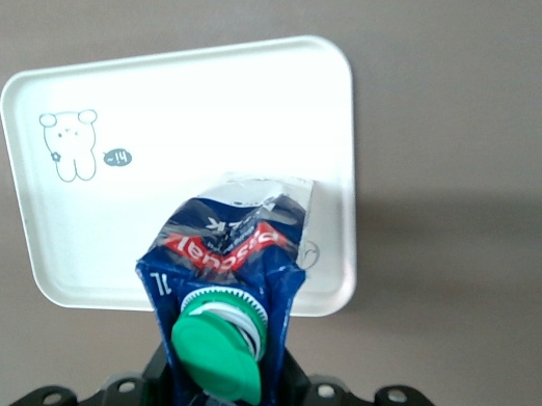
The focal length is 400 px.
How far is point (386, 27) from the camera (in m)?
0.290
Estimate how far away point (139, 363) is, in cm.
40.6
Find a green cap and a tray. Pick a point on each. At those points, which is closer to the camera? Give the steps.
Green cap: at (215, 355), depth ≈ 12.8 cm
Tray: at (145, 129), depth ≈ 35.0 cm
Depths: 12.8 < 35.0
Closer to the camera: green cap
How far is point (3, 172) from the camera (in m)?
0.397
